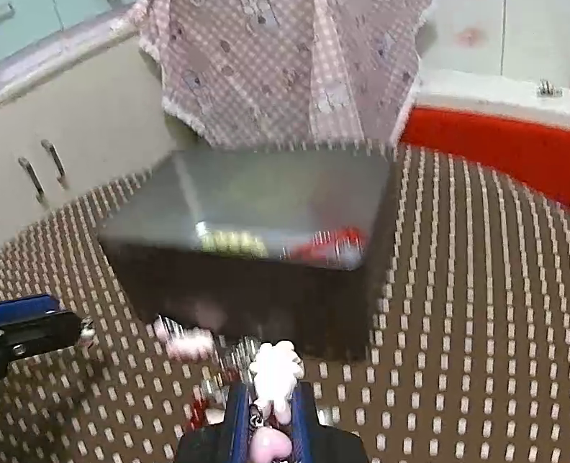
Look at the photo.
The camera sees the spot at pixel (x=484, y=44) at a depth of 137.5 cm.
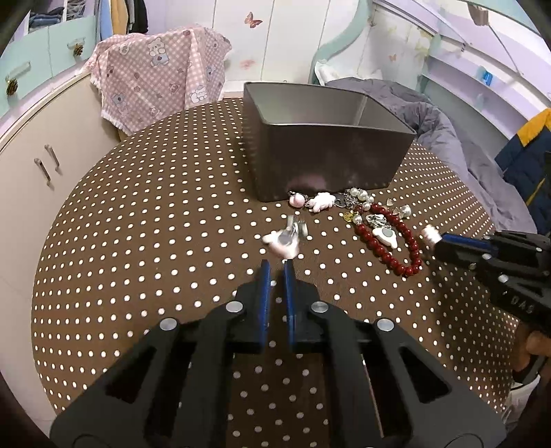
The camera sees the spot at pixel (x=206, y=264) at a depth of 12.7 cm.
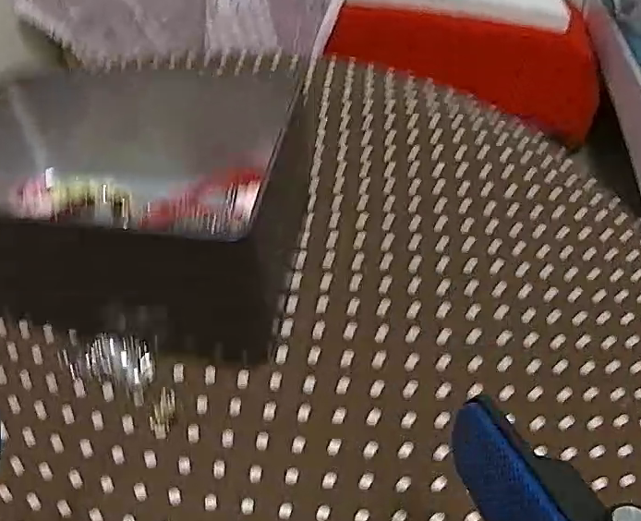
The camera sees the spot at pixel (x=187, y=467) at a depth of 17.6 cm.
